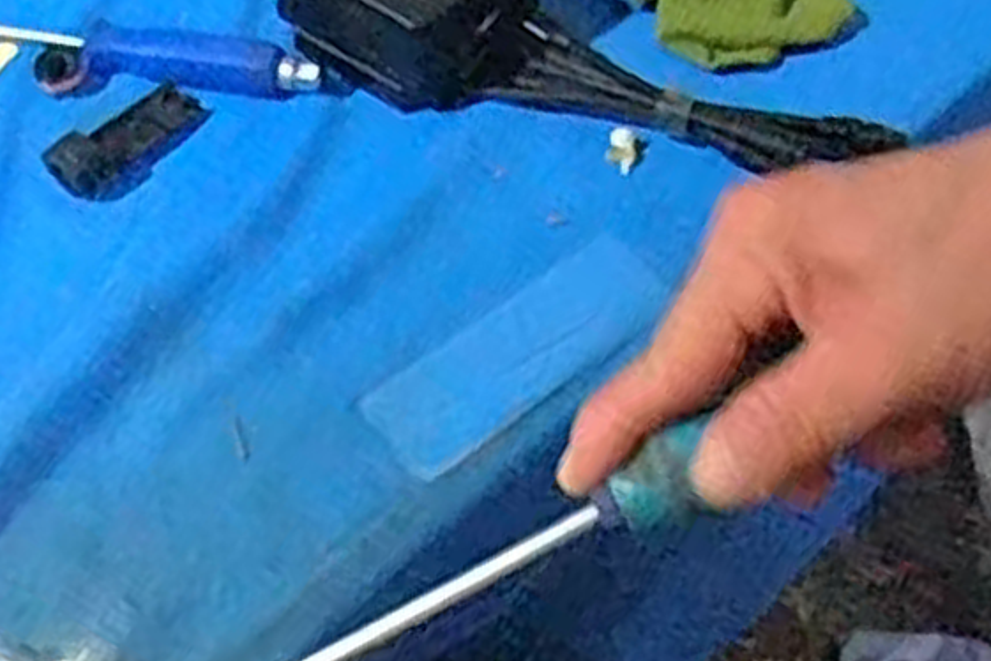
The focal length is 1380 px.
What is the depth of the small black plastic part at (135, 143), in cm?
50.5
